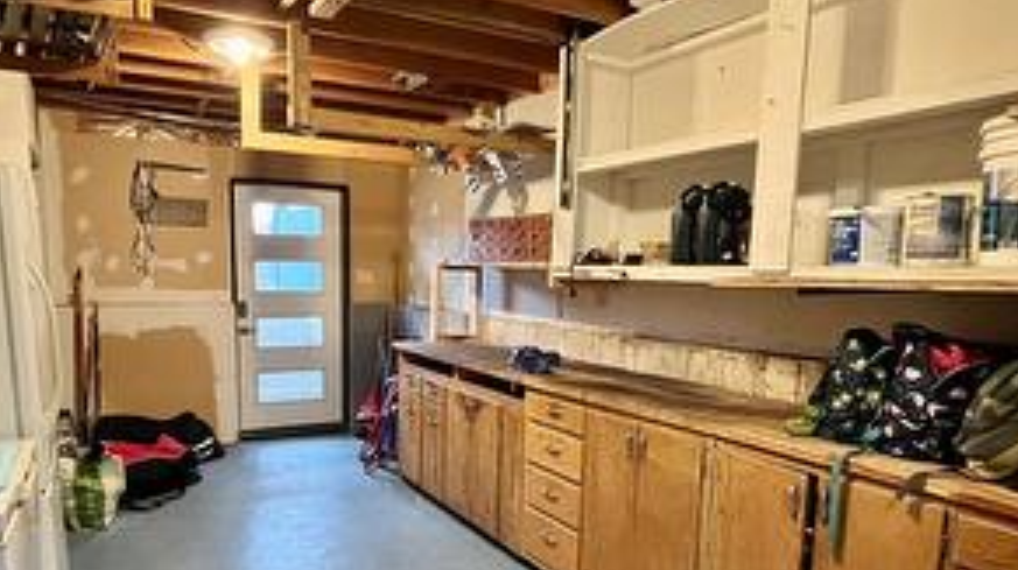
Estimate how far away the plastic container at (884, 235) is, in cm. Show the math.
Edges: (882, 204), (881, 267)
Physical size ≈ 18.3 cm
Apparent size = sqrt((882 - 881)^2 + (267 - 204)^2) = 63 px
Focal length ≈ 700 px
Distance = focal length * physical size / apparent size = 700 * 18.3 / 63 = 203.3 cm
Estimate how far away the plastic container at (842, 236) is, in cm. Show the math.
Edges: (844, 209), (843, 265)
Physical size ≈ 17.4 cm
Apparent size = sqrt((844 - 843)^2 + (265 - 209)^2) = 56 px
Distance = focal length * physical size / apparent size = 700 * 17.4 / 56 = 217.5 cm
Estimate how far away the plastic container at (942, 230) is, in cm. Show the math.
Edges: (938, 189), (938, 261)
Physical size ≈ 19.3 cm
Apparent size = 261 - 189 = 72 px
Distance = focal length * physical size / apparent size = 700 * 19.3 / 72 = 187.6 cm
